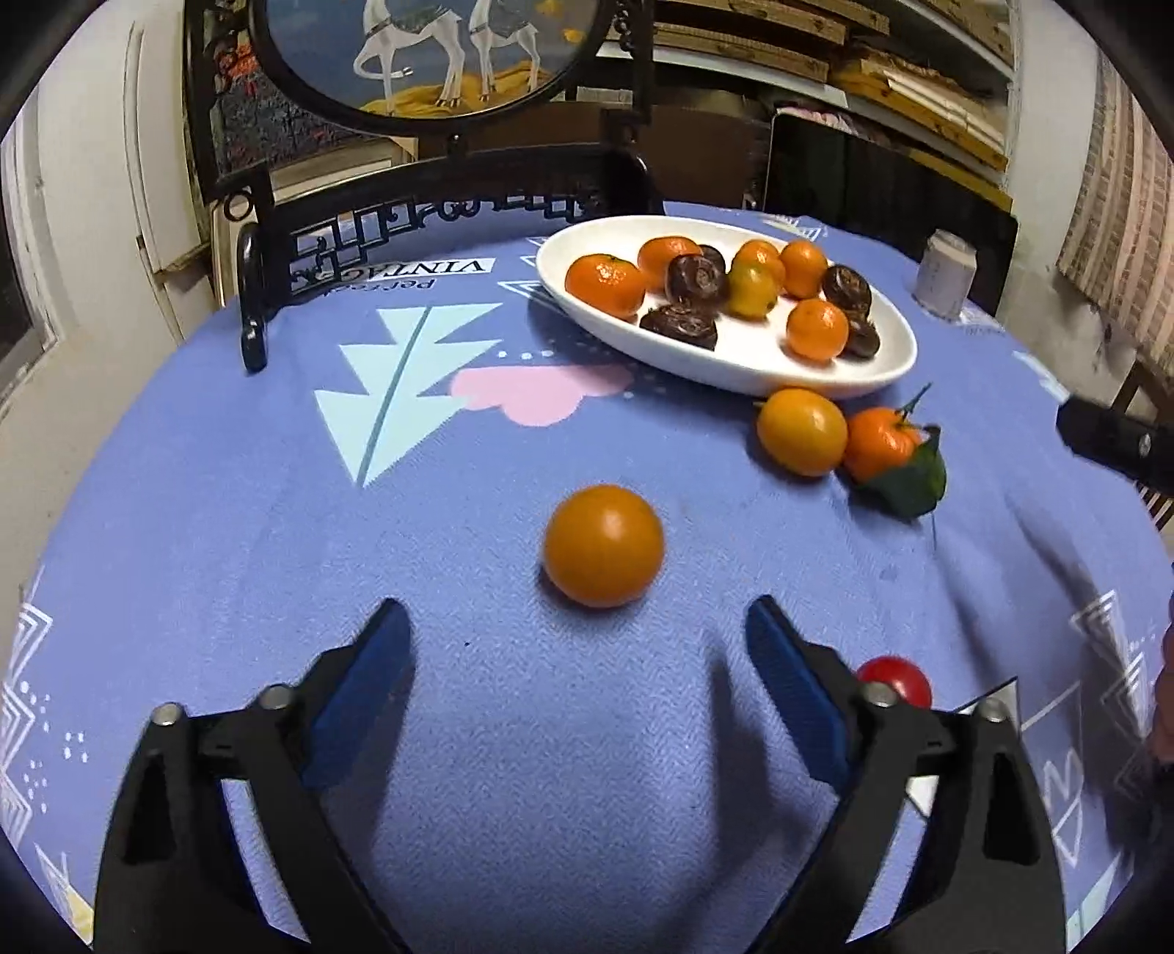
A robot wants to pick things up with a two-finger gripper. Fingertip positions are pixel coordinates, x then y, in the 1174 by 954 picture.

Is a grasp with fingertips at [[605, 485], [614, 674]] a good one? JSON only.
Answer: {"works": true}

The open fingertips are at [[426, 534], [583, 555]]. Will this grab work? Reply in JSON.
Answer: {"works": false, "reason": "finger_hits_object"}

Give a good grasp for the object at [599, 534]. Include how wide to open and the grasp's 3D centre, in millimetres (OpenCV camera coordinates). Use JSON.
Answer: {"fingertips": [[512, 559], [679, 577]], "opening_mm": 54, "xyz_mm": [5, 28, 141]}

